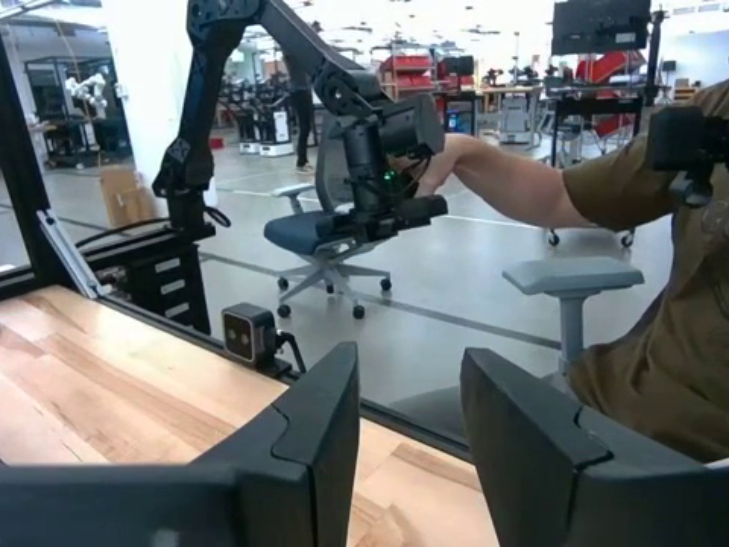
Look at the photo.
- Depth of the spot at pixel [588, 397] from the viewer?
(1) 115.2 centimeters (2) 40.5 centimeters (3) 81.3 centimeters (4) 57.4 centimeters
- (4) 57.4 centimeters
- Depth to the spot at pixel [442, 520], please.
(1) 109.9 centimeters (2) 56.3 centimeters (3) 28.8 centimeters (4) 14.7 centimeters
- (3) 28.8 centimeters
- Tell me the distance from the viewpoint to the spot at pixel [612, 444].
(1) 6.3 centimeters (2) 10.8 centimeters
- (1) 6.3 centimeters
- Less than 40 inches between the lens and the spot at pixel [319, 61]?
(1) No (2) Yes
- (2) Yes
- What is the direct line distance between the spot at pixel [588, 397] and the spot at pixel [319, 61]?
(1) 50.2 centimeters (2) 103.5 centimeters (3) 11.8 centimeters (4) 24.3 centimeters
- (1) 50.2 centimeters
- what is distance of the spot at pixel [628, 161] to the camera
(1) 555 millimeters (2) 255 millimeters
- (1) 555 millimeters
